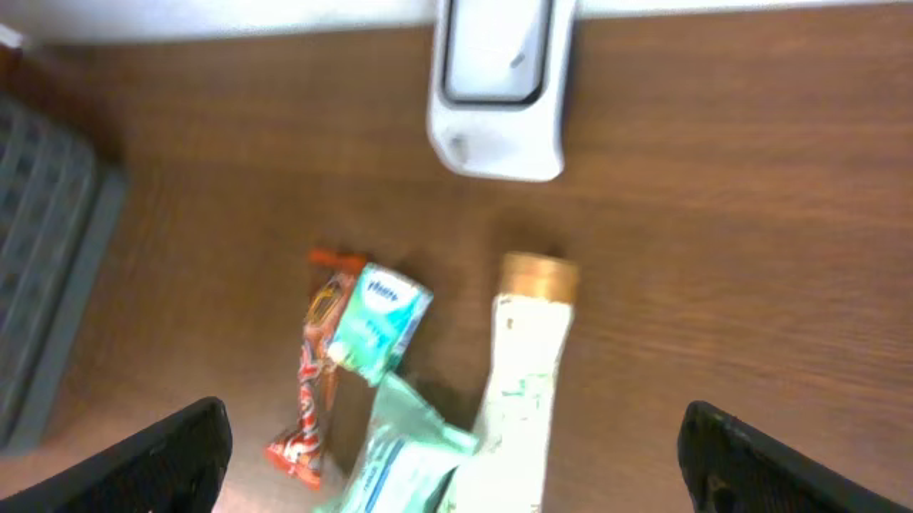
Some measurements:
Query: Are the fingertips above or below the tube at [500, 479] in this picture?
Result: In the picture, the fingertips are above the tube at [500, 479].
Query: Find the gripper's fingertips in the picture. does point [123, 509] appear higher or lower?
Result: In the picture, point [123, 509] appears lower than the gripper's fingertips.
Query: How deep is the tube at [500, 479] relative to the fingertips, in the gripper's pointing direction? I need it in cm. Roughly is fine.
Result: Estimated 12 centimeters.
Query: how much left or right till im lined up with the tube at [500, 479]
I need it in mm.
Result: My estimate is 27 millimeters right.
